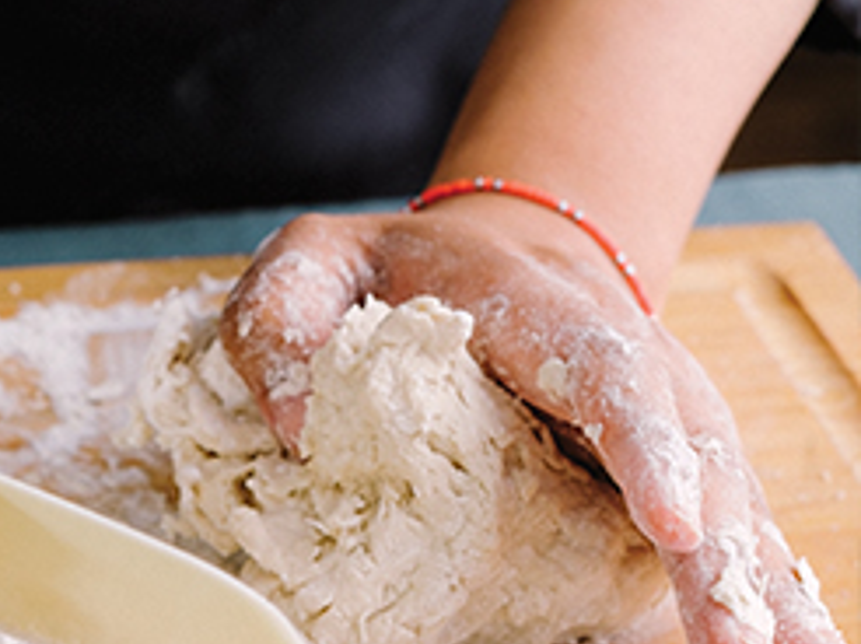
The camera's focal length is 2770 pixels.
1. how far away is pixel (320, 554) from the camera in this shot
68.2 centimetres.
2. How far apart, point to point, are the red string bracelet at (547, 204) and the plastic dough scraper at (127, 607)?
20.5 centimetres.
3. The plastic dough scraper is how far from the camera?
59.6 centimetres.
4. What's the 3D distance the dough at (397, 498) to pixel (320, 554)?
2.4 centimetres.
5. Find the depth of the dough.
67.4 centimetres.
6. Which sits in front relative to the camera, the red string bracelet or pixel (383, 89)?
The red string bracelet.
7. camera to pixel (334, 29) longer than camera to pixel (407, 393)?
Yes.
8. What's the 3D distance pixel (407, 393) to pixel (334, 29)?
26.0 centimetres.
